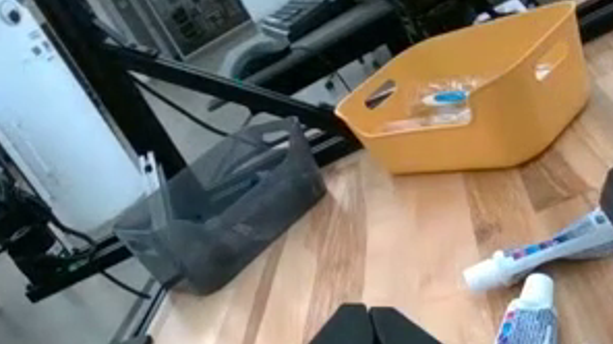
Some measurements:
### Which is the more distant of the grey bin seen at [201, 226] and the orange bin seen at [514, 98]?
the grey bin

